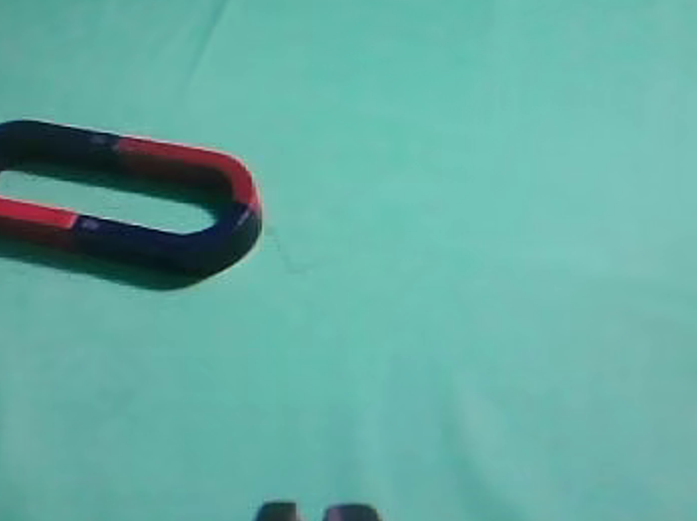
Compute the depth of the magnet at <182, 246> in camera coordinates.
44.5 centimetres
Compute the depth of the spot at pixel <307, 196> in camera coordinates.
48.0 centimetres
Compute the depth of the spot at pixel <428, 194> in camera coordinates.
47.4 centimetres
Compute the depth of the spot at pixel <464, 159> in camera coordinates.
48.4 centimetres
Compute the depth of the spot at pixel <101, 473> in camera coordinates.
40.2 centimetres
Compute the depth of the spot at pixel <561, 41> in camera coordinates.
52.1 centimetres
